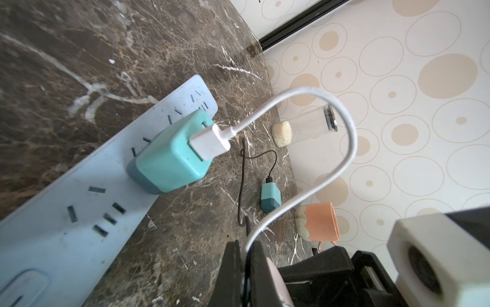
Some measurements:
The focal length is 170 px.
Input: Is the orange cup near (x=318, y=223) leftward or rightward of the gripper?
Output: right
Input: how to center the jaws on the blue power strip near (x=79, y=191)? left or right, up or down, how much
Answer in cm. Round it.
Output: left 8 centimetres / up 4 centimetres
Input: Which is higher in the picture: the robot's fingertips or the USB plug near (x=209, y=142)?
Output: the USB plug near (x=209, y=142)
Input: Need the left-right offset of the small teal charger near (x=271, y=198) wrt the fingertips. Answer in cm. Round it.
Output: right 5 centimetres
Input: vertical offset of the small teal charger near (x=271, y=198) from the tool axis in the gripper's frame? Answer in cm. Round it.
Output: down 11 centimetres
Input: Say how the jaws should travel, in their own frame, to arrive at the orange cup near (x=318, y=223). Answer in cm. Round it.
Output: right 19 centimetres / down 25 centimetres / forward 25 centimetres
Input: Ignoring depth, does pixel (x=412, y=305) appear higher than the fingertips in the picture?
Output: no
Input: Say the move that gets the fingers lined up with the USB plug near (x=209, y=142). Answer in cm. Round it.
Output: left 2 centimetres / up 5 centimetres
